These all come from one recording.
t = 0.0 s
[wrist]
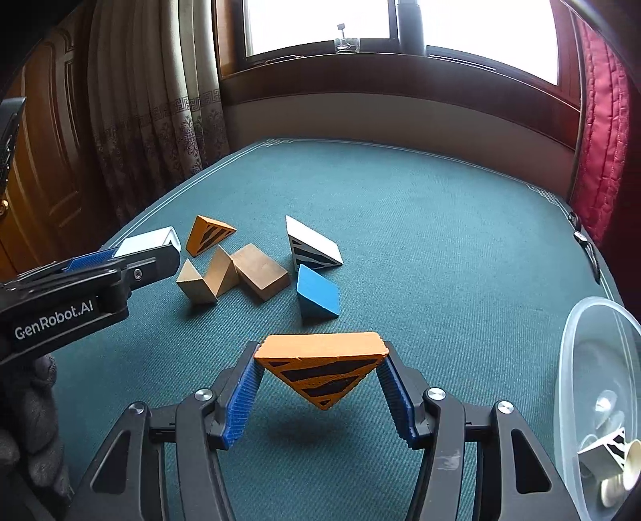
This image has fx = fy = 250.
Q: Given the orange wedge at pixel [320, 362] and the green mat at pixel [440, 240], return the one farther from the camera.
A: green mat
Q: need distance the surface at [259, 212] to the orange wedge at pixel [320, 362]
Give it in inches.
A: 9.6
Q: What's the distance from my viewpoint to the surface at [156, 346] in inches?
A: 6.5
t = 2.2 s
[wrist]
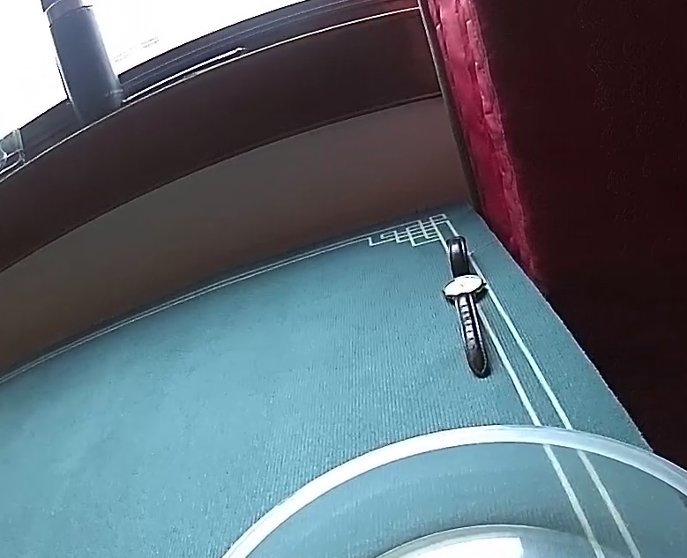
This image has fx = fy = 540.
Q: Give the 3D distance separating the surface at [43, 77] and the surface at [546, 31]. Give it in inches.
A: 27.7
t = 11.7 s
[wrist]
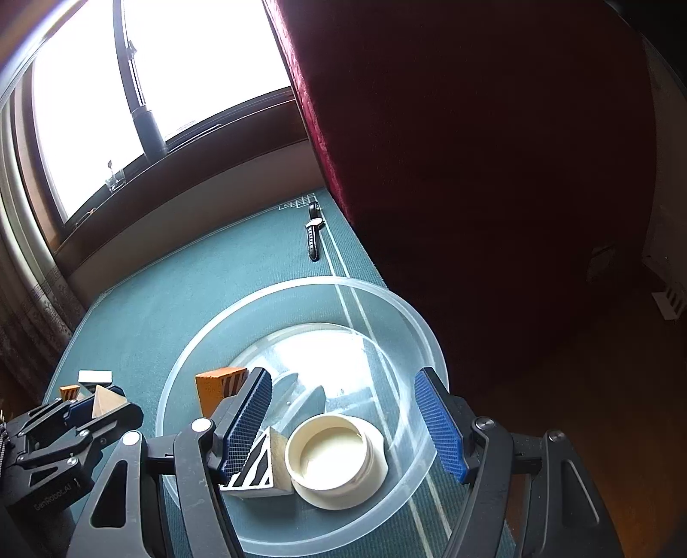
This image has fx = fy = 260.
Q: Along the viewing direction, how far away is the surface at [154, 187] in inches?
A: 20.5
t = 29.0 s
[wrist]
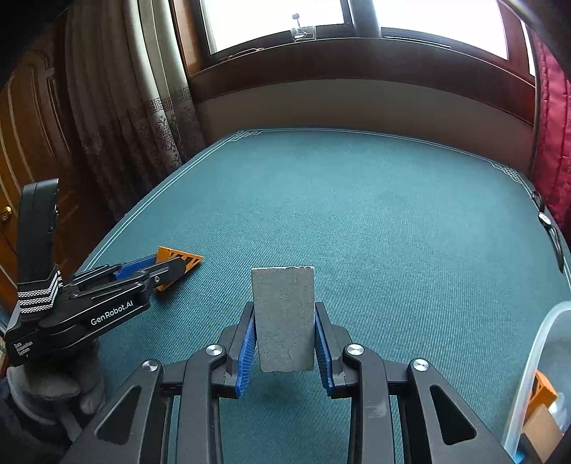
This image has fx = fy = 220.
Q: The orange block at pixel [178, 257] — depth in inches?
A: 7.4
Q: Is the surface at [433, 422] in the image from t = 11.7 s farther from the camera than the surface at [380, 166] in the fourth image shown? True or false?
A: false
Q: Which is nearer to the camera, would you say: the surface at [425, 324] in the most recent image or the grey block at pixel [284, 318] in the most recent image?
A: grey block at pixel [284, 318] in the most recent image
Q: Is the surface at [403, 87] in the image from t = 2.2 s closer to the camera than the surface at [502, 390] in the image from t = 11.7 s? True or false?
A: true
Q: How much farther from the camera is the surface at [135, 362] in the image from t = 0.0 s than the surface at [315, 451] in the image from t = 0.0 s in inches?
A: 1.5
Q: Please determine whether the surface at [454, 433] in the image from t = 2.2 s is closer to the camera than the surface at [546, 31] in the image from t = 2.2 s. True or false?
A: true
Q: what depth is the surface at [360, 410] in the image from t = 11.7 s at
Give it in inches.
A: 6.9
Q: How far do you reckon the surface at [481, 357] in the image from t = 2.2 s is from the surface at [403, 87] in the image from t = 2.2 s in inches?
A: 15.5
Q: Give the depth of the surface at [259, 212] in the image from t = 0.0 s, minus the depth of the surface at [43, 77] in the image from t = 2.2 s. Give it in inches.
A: -15.8
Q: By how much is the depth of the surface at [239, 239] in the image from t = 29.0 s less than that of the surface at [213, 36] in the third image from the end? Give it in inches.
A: 18.5
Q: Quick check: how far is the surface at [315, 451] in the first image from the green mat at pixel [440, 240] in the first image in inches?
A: 8.8
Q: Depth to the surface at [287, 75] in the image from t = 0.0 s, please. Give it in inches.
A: 19.6
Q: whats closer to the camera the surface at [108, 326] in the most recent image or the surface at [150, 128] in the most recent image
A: surface at [108, 326] in the most recent image
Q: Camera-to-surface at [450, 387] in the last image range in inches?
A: 1.9
